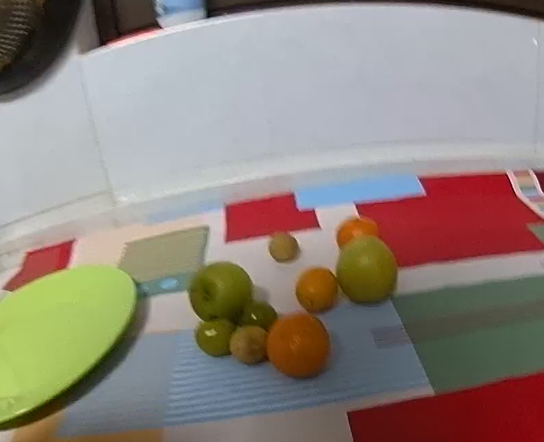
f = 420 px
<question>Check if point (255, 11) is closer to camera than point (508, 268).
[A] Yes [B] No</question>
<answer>B</answer>
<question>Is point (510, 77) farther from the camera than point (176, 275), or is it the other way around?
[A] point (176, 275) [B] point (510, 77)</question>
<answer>B</answer>
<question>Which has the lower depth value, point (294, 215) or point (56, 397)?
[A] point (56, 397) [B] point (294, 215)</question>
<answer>A</answer>
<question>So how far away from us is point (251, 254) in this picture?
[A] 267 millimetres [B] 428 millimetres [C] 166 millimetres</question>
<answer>B</answer>
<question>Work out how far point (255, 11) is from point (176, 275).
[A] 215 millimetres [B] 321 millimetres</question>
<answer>B</answer>
